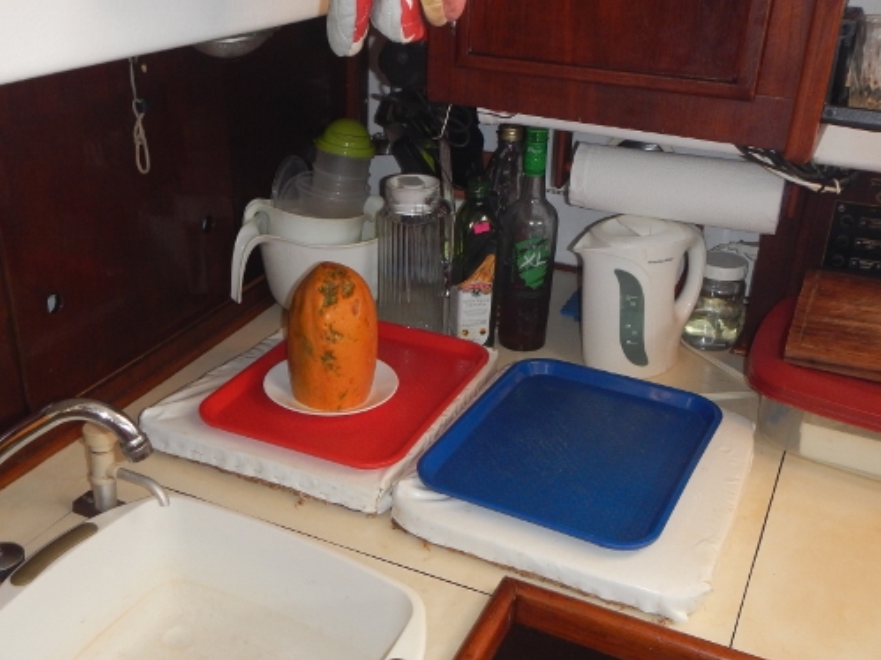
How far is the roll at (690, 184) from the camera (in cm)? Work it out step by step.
Opposite edges: (570, 170), (782, 200)
Real span ≈ 26.1 cm
Span in pixels = √((782 − 570)² + (200 − 170)²) = 214 px
Focal length ≈ 1000 px
Depth = focal length × real span ÷ span in pixels = 1000 × 26.1 ÷ 214 = 122.0 cm
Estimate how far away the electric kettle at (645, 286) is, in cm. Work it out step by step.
Opposite edges: (640, 216), (640, 378)
Real span ≈ 22.9 cm
Span in pixels = 378 − 216 = 162 px
Depth = focal length × real span ÷ span in pixels = 1000 × 22.9 ÷ 162 = 141.4 cm
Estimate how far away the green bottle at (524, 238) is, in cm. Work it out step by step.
Opposite edges: (535, 127), (520, 350)
Real span ≈ 32.2 cm
Span in pixels = √((535 − 520)² + (350 − 127)²) = 224 px
Depth = focal length × real span ÷ span in pixels = 1000 × 32.2 ÷ 224 = 143.8 cm
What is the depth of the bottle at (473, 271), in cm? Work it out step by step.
Opposite edges: (477, 176), (471, 341)
Real span ≈ 24.1 cm
Span in pixels = √((477 − 471)² + (341 − 176)²) = 165 px
Depth = focal length × real span ÷ span in pixels = 1000 × 24.1 ÷ 165 = 146.1 cm
